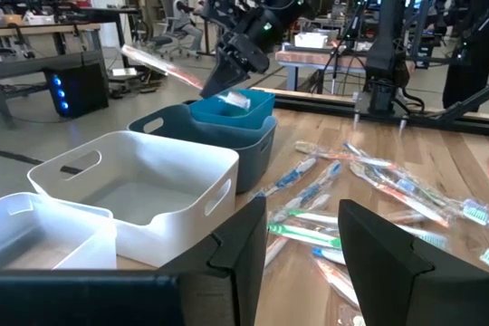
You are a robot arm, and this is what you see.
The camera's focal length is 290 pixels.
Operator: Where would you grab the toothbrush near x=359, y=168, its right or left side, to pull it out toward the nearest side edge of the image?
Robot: right
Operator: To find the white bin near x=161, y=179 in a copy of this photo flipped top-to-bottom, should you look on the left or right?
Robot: left
